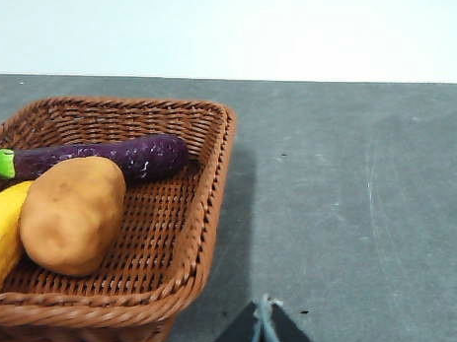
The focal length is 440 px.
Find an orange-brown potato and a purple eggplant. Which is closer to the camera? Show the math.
Orange-brown potato: at (72, 212), depth ≈ 26.9 cm
Purple eggplant: at (153, 157), depth ≈ 37.5 cm
Comparison: 26.9 < 37.5
Answer: orange-brown potato
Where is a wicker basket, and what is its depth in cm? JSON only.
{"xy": [115, 312], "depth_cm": 20.6}
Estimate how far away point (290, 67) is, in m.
0.71
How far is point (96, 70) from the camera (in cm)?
70.1
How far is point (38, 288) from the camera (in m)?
0.29
